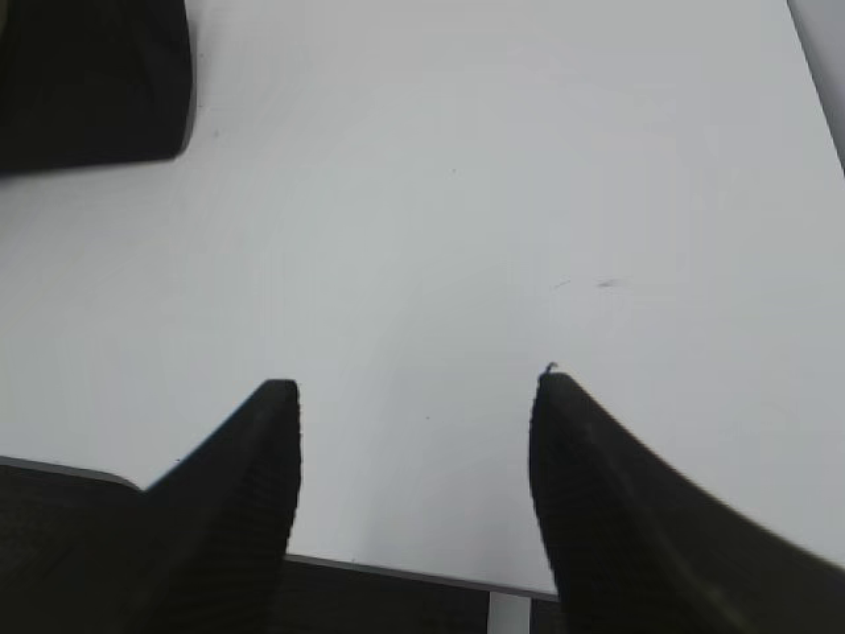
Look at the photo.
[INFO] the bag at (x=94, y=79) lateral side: left
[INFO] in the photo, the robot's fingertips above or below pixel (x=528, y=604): above
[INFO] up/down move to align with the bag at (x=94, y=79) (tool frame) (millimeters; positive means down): -29
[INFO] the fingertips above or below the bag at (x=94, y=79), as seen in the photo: below
